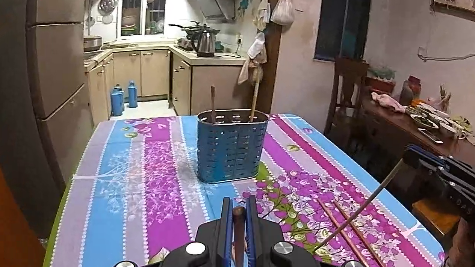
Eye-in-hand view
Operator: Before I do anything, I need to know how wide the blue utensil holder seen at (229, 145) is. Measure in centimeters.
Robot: I'd estimate 14.0 centimeters.
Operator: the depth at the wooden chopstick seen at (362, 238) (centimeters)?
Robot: The wooden chopstick seen at (362, 238) sits about 38.0 centimeters away.
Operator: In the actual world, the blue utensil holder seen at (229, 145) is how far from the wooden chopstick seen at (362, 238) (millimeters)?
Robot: 333 millimeters
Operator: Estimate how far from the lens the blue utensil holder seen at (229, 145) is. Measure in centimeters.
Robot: Estimated at 47.0 centimeters.
